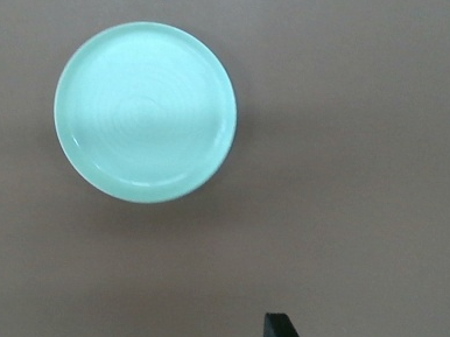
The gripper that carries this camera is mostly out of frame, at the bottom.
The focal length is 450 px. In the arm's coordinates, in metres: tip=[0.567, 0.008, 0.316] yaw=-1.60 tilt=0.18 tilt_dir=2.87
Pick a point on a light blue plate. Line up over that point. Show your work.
Light blue plate: pixel (146, 112)
Where the gripper would land: (164, 130)
Gap right in the picture ≈ -0.019 m
Gap up in the picture ≈ 0.019 m
Picture right, in the arm's axes = (cos(yaw), sin(yaw)) = (cos(-1.60), sin(-1.60)) = (-0.029, -1.000)
Picture up, in the arm's axes = (-sin(yaw), cos(yaw)) = (1.000, -0.029)
Move = gap right × picture right + gap up × picture up = -0.019 × (-0.029, -1.000) + 0.019 × (1.000, -0.029) = (0.020, 0.018) m
Goal = tip + move = (0.567, 0.008) + (0.020, 0.018) = (0.587, 0.026) m
Length of the move = √(0.020² + 0.018²) = 0.027 m
Already lined up (within 0.02 m)? 0.027 ≥ 0.02, so no
